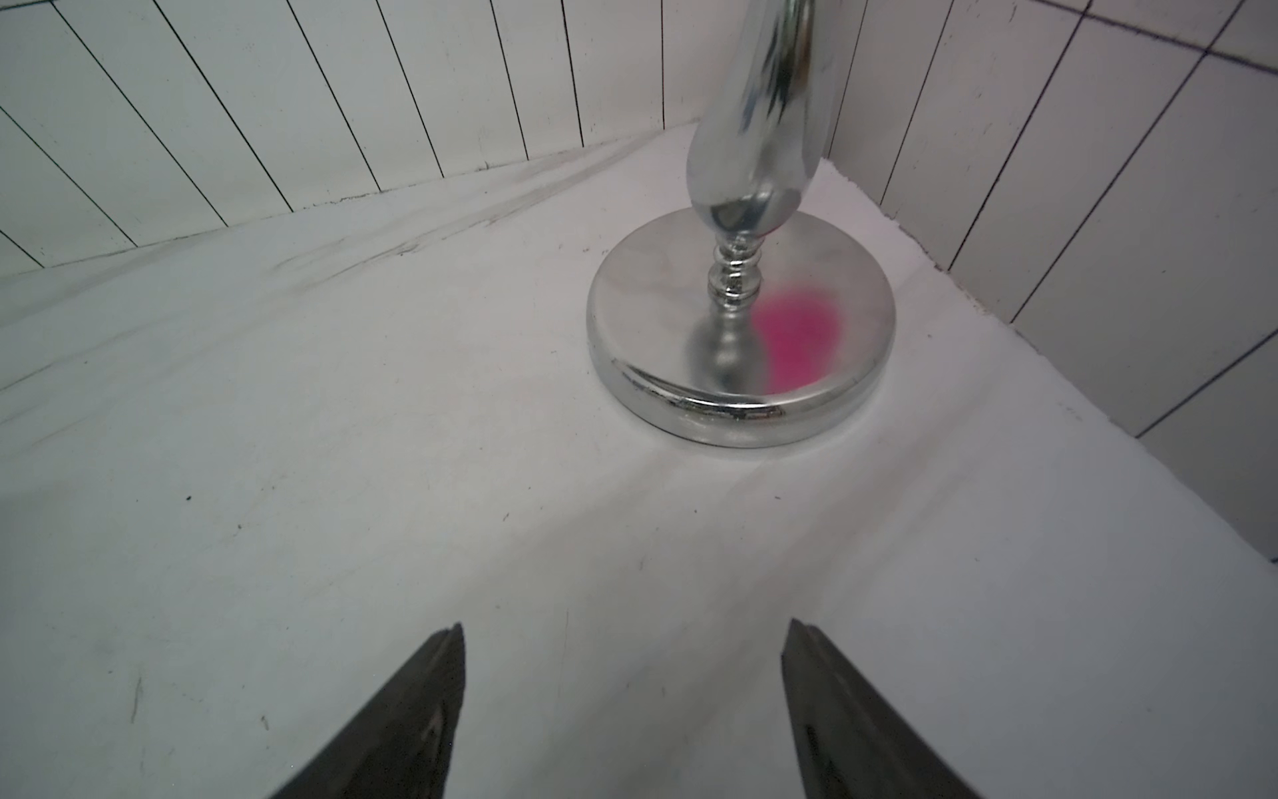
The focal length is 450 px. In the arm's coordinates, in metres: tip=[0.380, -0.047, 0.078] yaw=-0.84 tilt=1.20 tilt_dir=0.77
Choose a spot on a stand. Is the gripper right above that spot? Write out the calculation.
Stand: at (739, 388)
Going straight down, the gripper lands at: (639, 714)
Gap right in the picture ≈ 0.045 m
Gap up in the picture ≈ 0.104 m
Picture right, in the arm's axes = (cos(yaw), sin(yaw)) = (cos(-0.84), sin(-0.84)) = (0.667, -0.745)
Picture up, in the arm's axes = (-sin(yaw), cos(yaw)) = (0.745, 0.667)
Move = gap right · picture right + gap up · picture up = 0.045 · (0.667, -0.745) + 0.104 · (0.745, 0.667) = (0.107, 0.036) m
Target = tip + move = (0.380, -0.047) + (0.107, 0.036) = (0.487, -0.011) m
Distance to move = √(0.107² + 0.036²) = 0.113 m
Lined up (within 0.02 m)? 0.113 ≥ 0.02, so no
